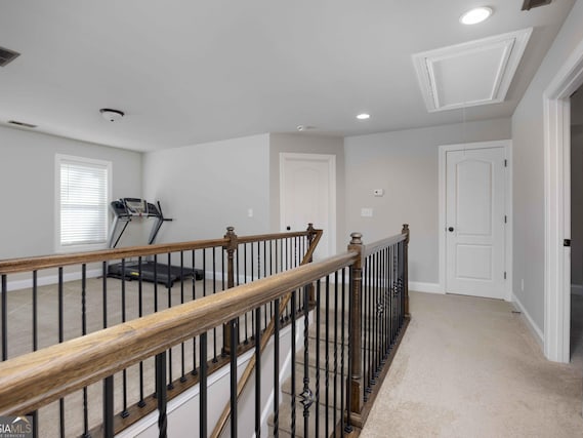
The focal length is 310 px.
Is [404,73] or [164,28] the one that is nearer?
[164,28]

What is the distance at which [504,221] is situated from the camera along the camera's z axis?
160 inches

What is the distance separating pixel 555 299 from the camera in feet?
7.59

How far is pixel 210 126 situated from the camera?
4.60 metres

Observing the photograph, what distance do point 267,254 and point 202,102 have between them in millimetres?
2495

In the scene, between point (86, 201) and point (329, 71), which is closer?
point (329, 71)

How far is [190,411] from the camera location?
225cm

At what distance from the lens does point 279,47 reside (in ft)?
7.87

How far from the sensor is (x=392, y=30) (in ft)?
7.16

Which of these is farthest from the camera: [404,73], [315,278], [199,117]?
[199,117]

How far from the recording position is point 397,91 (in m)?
3.22

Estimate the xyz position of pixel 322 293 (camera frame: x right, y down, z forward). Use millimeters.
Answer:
(424, 1028, 4316)

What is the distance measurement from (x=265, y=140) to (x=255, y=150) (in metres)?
0.25

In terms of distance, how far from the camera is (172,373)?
2.41 metres

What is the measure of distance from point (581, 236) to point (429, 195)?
7.06 feet

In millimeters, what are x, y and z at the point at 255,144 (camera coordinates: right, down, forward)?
(-573, -1198, 5030)

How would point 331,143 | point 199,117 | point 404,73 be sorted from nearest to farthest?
point 404,73 → point 199,117 → point 331,143

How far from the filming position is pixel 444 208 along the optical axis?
4.39m

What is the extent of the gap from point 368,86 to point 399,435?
2.86 metres

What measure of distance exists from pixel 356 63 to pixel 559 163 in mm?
1728

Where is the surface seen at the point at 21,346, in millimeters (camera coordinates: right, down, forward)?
(-2375, 1115, 2786)

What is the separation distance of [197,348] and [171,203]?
3.84 m
